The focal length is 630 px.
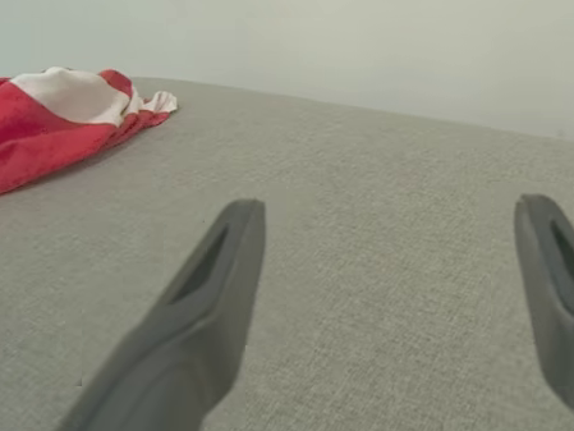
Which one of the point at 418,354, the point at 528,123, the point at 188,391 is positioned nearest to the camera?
the point at 188,391

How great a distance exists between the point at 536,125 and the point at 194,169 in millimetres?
314

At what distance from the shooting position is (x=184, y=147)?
1.483 ft

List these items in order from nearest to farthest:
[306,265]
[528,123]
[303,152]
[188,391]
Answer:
[188,391]
[306,265]
[303,152]
[528,123]

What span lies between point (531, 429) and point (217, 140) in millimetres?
311

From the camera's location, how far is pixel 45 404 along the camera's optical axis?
27.0 cm

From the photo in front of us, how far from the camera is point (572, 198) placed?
1.011 feet

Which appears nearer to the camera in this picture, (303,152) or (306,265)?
(306,265)

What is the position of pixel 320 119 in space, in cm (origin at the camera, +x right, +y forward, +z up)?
(2.6, 46.9, 7.2)

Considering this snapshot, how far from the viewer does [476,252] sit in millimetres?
281

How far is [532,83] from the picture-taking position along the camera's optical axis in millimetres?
524

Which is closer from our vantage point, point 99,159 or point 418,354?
point 418,354

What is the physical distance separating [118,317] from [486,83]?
397 millimetres

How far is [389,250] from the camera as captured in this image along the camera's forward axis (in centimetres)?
29.7

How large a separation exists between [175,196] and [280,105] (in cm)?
16.3

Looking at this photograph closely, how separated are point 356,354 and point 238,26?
0.539 metres

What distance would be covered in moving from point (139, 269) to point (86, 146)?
14.5 centimetres

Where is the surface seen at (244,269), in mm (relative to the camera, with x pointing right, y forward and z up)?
(-6, 101, -8)

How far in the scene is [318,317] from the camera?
0.269 meters

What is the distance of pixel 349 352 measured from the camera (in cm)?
24.8

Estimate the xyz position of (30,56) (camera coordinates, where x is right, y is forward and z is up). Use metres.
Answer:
(-0.369, 0.992, 0.234)

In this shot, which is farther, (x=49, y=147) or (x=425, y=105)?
(x=425, y=105)

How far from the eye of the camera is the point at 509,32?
0.516m
